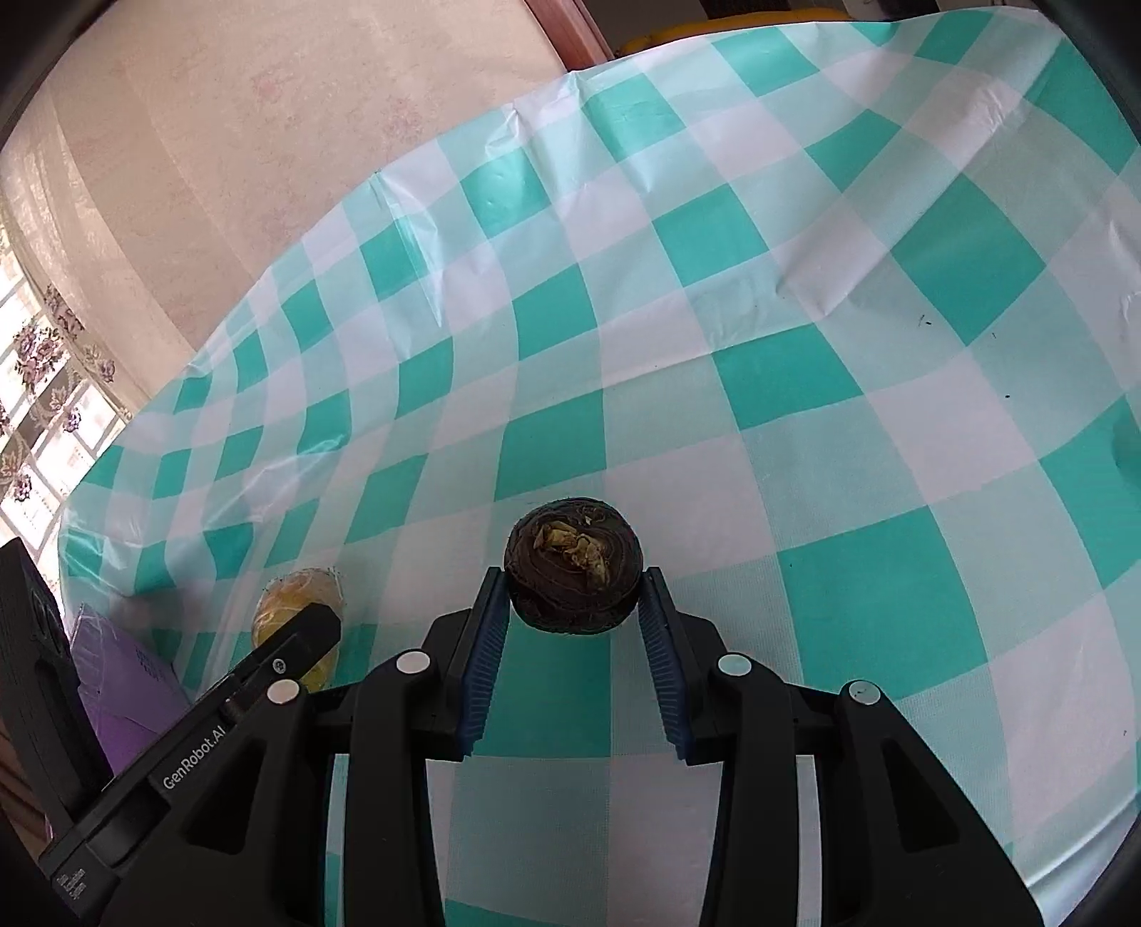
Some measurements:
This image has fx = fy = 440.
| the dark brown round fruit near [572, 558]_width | 4 cm |
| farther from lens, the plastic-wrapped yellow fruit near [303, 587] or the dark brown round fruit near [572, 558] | the plastic-wrapped yellow fruit |
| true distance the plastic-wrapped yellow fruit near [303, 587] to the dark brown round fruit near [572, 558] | 13 cm |
